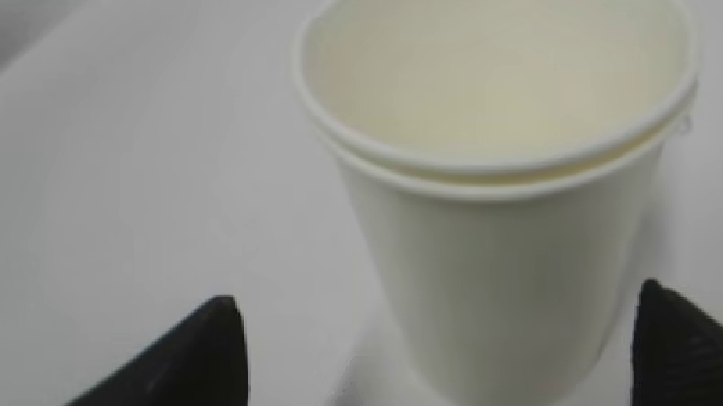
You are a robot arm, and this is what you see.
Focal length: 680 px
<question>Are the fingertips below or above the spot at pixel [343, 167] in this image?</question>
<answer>below</answer>
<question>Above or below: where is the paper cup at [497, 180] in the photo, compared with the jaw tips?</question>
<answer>above</answer>
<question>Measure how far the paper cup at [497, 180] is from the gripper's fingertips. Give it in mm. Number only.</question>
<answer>35</answer>
